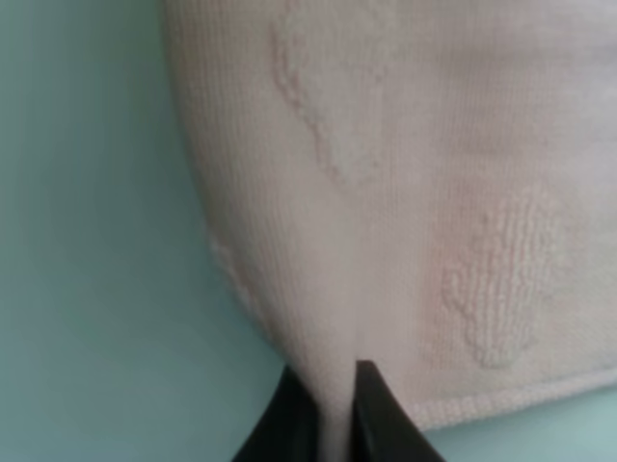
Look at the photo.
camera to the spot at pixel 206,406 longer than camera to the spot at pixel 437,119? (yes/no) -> yes
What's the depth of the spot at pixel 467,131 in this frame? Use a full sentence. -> The scene depth at the spot at pixel 467,131 is 12 centimetres.
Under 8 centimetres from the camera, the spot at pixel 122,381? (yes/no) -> no
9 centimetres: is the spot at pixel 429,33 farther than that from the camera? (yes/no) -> yes
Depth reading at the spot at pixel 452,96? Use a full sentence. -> Relative to the camera, the spot at pixel 452,96 sits at a depth of 12 centimetres.
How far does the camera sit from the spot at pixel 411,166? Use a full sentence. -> From the viewpoint of this photo, the spot at pixel 411,166 is 12 centimetres away.
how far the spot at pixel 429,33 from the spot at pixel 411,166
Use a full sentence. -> The Euclidean distance from the spot at pixel 429,33 to the spot at pixel 411,166 measures 3 centimetres.
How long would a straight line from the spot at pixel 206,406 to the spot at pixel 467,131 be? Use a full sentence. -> distance from the spot at pixel 206,406 to the spot at pixel 467,131 is roughly 9 centimetres
